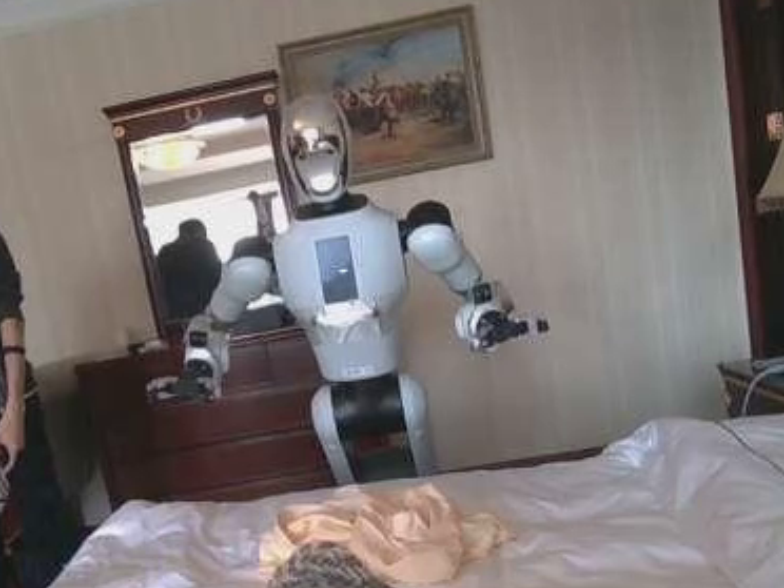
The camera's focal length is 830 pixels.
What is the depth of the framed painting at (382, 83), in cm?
333.6
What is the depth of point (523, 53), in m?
3.364
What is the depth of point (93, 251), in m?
3.675
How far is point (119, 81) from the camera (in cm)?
352.4
